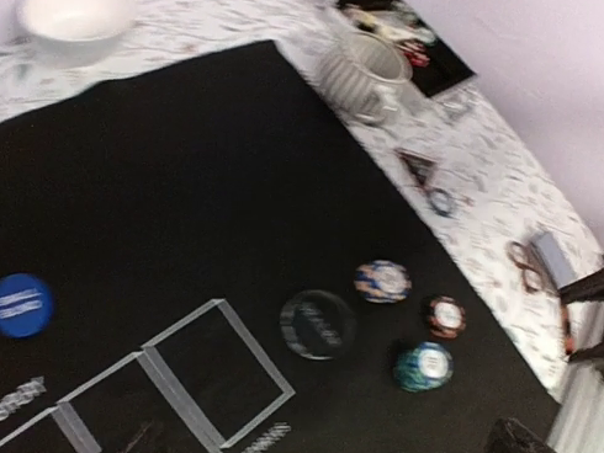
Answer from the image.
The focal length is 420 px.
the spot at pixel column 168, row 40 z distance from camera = 44 cm
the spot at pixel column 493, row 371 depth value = 41 cm
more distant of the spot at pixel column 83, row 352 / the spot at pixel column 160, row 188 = the spot at pixel column 160, row 188
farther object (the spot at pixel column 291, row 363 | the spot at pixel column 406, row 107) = the spot at pixel column 406, row 107
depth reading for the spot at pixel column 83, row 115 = 35 cm
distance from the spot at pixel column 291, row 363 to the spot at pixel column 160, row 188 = 18 cm
